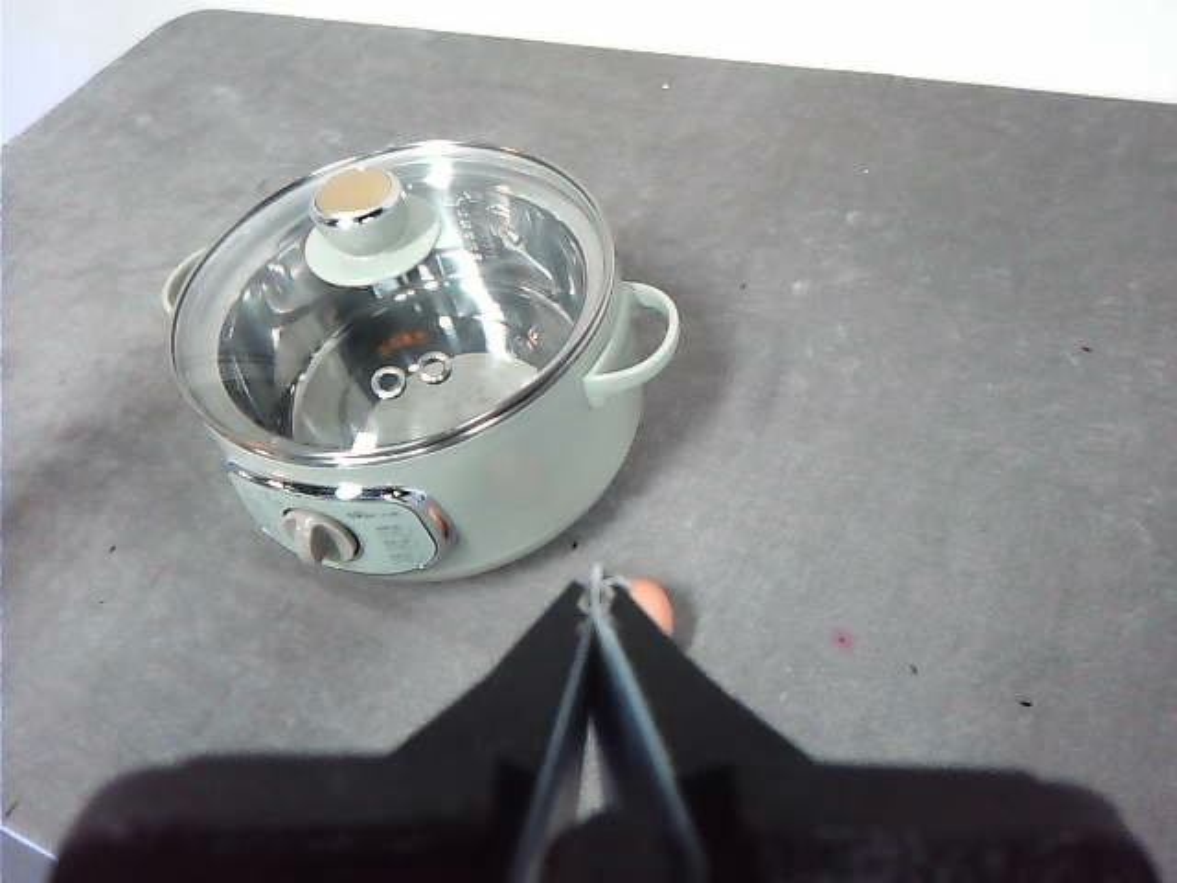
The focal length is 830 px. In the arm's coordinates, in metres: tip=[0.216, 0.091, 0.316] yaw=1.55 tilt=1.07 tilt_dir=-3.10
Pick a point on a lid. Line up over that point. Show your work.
Lid: pixel (398, 297)
Where the gripper would land: below the image
Offset right in the image ≈ -0.150 m
Offset up in the image ≈ 0.333 m
Image right, in the arm's axes = (cos(yaw), sin(yaw)) = (cos(1.55), sin(1.55)) = (0.021, 1.000)
Image up, in the arm's axes = (-sin(yaw), cos(yaw)) = (-1.000, 0.021)
Move = offset right × image right + offset up × image up = -0.150 × (0.021, 1.000) + 0.333 × (-1.000, 0.021) = (-0.336, -0.143) m
Goal = tip + move = (0.216, 0.091) + (-0.336, -0.143) = (-0.120, -0.052) m
Length of the move = √((-0.336)² + (-0.143)²) = 0.365 m
Lined up already (within 0.02 m)? 0.365 ≥ 0.02, so no
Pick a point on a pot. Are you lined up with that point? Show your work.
Pot: pixel (444, 444)
Where the gripper would land: below the image
Offset right in the image ≈ -0.090 m
Offset up in the image ≈ 0.174 m
Image right, in the arm's axes = (cos(yaw), sin(yaw)) = (cos(1.55), sin(1.55)) = (0.021, 1.000)
Image up, in the arm's axes = (-sin(yaw), cos(yaw)) = (-1.000, 0.021)
Move = offset right × image right + offset up × image up = -0.090 × (0.021, 1.000) + 0.174 × (-1.000, 0.021) = (-0.176, -0.086) m
Goal = tip + move = (0.216, 0.091) + (-0.176, -0.086) = (0.040, 0.005) m
Length of the move = √((-0.176)² + (-0.086)²) = 0.196 m
Lined up (within 0.02 m)? 0.196 ≥ 0.02, so no
